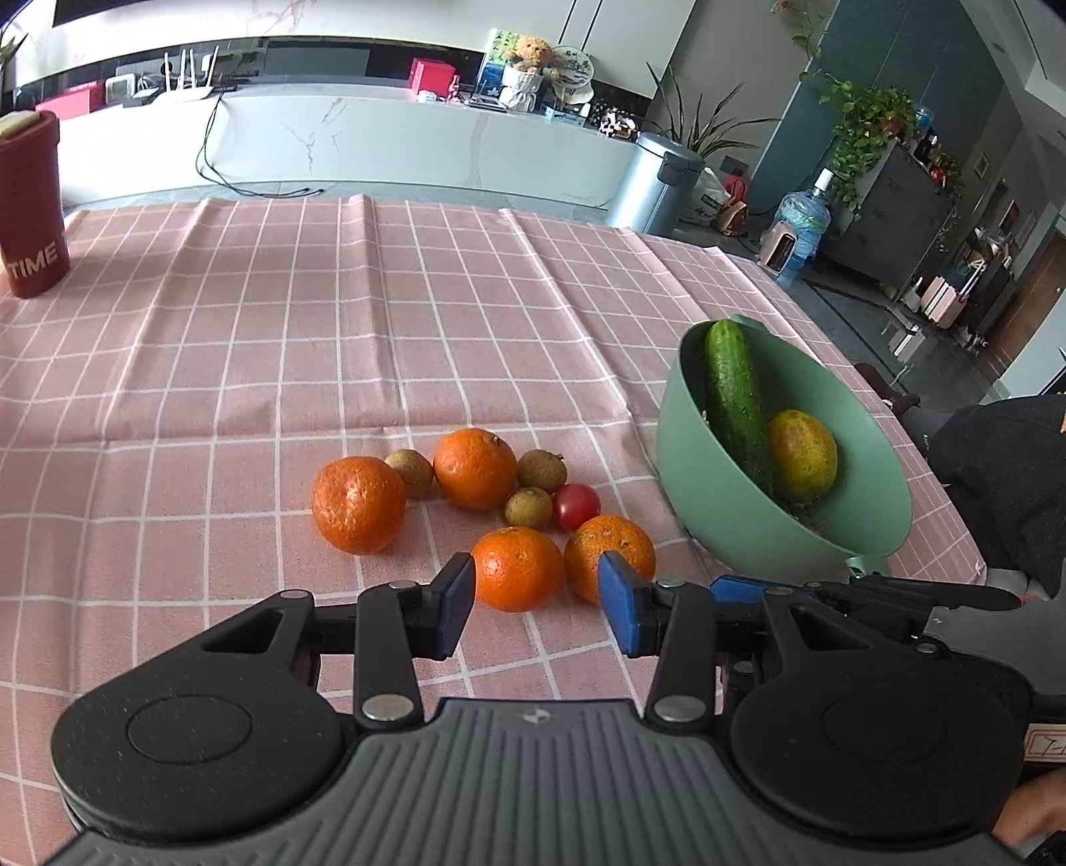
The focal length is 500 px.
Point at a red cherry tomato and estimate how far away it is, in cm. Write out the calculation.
Position in the image: (575, 506)
Edge pixels: (553, 518), (595, 491)
Size in the image = √((595 - 553)² + (518 - 491)²) = 50 px
Physical size ≈ 2.7 cm
Depth = focal length · physical size / size in the image = 500 · 2.7 / 50 = 27.0 cm
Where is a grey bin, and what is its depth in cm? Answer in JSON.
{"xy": [655, 180], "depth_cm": 144.5}
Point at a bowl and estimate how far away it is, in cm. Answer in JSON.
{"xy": [779, 520], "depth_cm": 21.7}
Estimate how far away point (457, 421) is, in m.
0.302
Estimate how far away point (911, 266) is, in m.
2.671
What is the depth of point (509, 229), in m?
0.512
